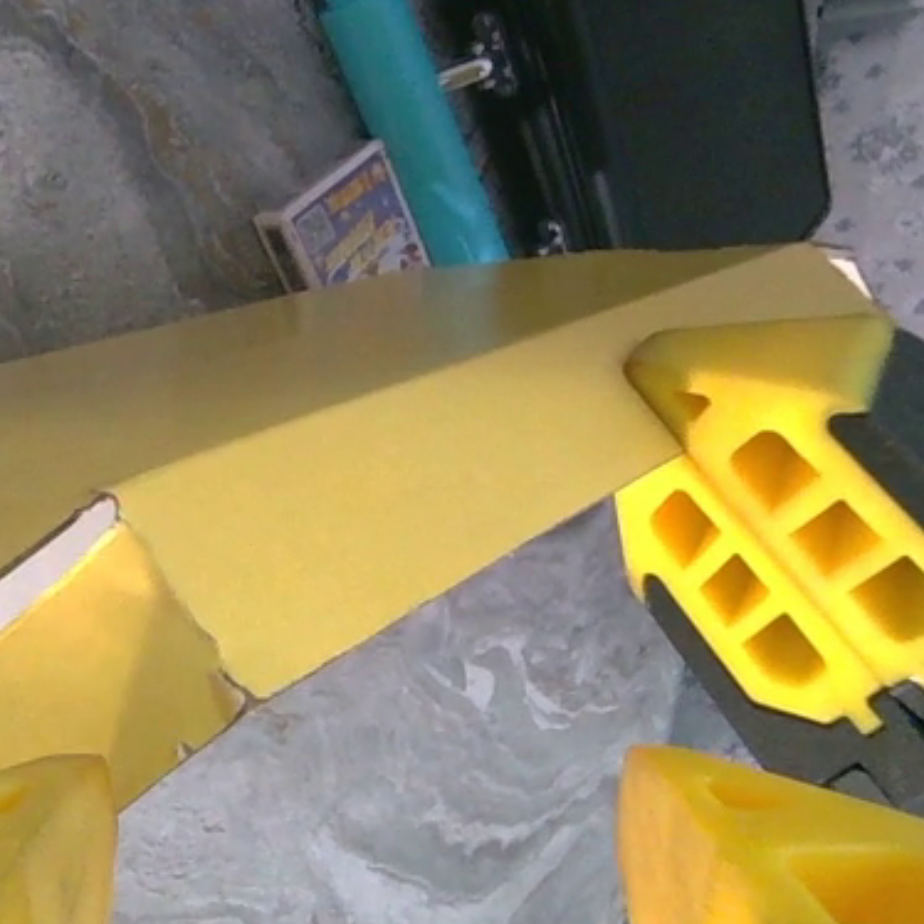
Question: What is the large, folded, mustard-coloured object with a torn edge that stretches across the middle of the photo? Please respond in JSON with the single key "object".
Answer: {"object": "cardboard"}

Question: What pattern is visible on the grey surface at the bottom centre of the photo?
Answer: The surface has a swirling, marble-like pattern in shades of grey and white.

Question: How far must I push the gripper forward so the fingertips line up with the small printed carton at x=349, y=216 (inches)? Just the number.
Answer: 11.8

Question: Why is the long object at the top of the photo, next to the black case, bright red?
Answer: It is teal, not red.

